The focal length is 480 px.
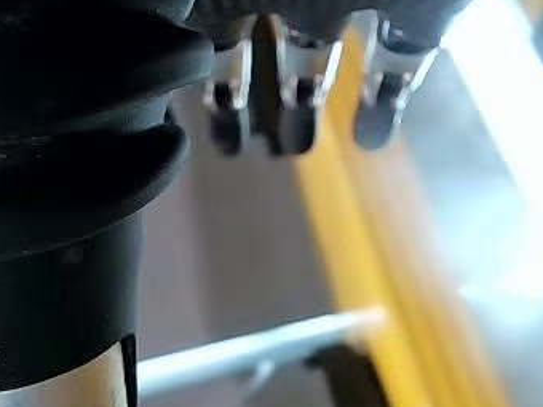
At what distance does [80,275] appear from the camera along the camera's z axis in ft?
0.211

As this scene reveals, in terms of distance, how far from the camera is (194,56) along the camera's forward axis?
0.207 ft

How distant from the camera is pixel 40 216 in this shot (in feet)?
0.178

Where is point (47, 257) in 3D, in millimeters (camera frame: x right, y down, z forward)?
(-29, 7, 60)

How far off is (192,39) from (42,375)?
0.173 feet

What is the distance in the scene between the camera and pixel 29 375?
0.068 m

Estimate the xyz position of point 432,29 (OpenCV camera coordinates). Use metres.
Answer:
(0.037, -0.041, 0.117)

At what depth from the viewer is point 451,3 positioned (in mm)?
104

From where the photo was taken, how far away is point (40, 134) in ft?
0.161

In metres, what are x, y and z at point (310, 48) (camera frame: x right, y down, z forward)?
(0.013, -0.051, 0.161)

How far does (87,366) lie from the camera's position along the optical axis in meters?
0.072

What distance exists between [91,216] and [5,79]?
1.9 centimetres

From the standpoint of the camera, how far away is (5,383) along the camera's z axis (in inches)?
2.63

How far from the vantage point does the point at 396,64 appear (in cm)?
15.1
